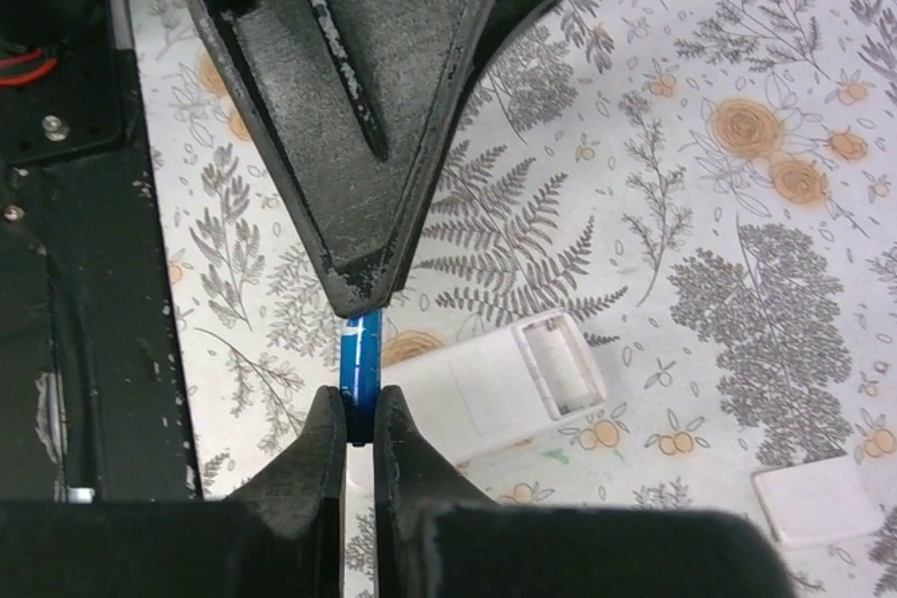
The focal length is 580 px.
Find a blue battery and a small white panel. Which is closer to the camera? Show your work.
Blue battery: at (360, 360), depth: about 13.8 cm
Small white panel: at (815, 500), depth: about 26.4 cm
Depths: 13.8 < 26.4
Answer: blue battery
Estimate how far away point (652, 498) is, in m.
0.27
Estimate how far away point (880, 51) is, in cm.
34.0
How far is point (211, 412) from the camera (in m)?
0.29
